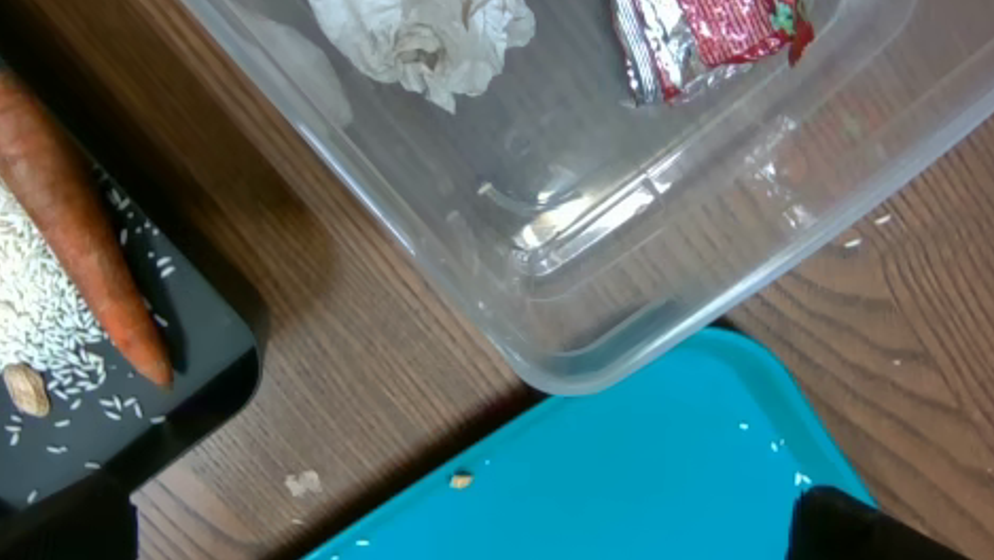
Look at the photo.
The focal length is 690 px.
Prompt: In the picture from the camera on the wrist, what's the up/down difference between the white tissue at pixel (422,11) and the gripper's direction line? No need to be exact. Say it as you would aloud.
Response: Up two inches.

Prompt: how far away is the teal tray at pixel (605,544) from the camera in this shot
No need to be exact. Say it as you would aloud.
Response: Twelve inches.

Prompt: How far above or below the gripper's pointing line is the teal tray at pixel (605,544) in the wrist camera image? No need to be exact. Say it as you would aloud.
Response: Down seven inches.

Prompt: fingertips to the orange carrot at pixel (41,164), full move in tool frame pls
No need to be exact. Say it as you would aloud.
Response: Left six inches, up zero inches, forward six inches.

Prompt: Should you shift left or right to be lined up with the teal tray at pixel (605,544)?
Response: Right.

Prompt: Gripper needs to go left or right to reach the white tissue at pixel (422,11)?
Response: Left.

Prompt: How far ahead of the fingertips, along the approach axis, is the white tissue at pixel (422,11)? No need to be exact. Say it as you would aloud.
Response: Six inches.

